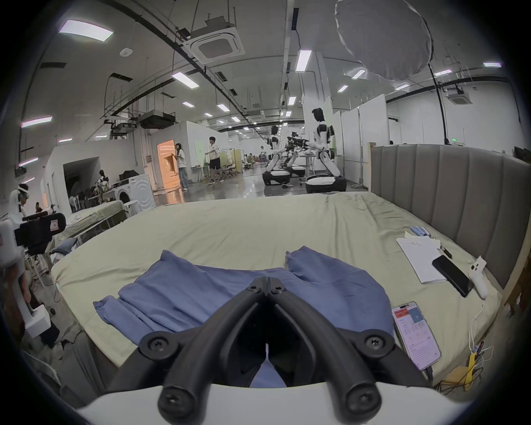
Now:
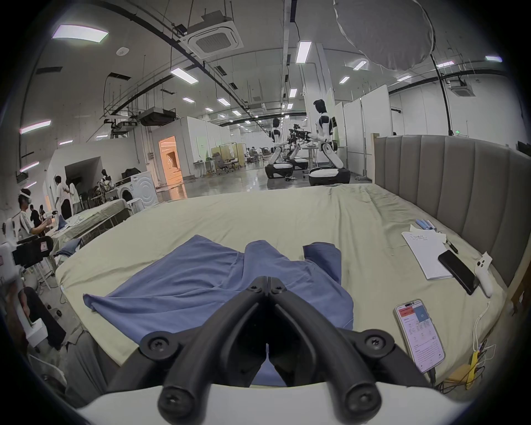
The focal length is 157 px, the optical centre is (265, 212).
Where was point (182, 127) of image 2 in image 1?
[181, 131]
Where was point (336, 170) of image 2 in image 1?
[333, 178]
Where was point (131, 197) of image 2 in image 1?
[128, 199]
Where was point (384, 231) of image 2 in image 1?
[380, 238]
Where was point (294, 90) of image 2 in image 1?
[293, 98]
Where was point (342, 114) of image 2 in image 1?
[340, 123]
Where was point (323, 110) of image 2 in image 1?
[321, 119]
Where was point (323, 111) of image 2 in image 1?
[321, 119]
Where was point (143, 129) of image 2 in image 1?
[142, 131]
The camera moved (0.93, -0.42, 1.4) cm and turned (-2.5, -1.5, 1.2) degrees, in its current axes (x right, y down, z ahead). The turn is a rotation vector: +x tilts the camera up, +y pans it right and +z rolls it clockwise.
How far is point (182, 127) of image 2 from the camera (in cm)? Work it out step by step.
In image 1: (181, 131)
Lens distortion: too large to triangulate
Depth ≈ 614.6 cm
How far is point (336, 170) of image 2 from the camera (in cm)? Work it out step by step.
In image 1: (333, 178)
Lens distortion: too large to triangulate
Depth ≈ 237.9 cm
